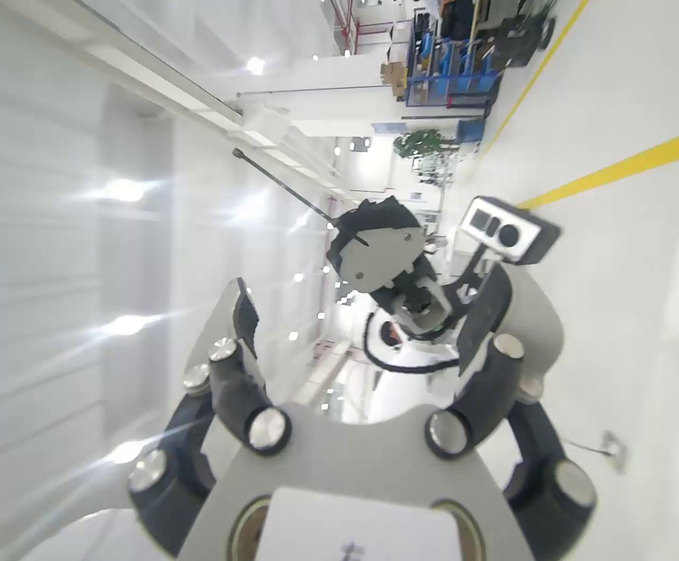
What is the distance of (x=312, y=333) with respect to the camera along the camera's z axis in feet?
24.363

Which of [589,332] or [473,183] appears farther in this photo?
[473,183]

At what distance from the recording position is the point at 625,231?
1.158 metres

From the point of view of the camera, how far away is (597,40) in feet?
5.186

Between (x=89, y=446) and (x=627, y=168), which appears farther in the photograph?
(x=89, y=446)

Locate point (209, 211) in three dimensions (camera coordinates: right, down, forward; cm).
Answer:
(-300.8, -101.5, 472.8)

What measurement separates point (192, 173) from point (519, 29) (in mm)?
5297

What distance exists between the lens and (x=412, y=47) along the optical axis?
13.022ft

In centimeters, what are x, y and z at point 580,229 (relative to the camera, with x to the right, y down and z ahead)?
(137.5, -20.3, 147.5)

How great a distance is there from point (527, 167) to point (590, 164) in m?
0.987

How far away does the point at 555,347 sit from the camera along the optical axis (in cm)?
7.8

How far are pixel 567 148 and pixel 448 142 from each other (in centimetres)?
342.8

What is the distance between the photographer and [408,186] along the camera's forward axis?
7.163m

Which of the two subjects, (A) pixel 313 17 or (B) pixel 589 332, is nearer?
(B) pixel 589 332

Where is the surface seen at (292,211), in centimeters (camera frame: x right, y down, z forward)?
(-186.5, -141.8, 655.6)

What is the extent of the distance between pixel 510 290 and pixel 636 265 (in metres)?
1.555

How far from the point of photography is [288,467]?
54 millimetres

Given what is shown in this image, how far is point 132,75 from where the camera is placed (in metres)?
3.505

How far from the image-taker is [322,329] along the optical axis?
26.097 ft

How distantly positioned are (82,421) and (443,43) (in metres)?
7.786

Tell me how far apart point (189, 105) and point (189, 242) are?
2.381m

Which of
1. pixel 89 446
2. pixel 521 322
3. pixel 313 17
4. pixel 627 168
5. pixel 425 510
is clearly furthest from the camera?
pixel 313 17

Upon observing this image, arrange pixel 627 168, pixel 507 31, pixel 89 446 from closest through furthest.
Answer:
pixel 627 168 < pixel 507 31 < pixel 89 446
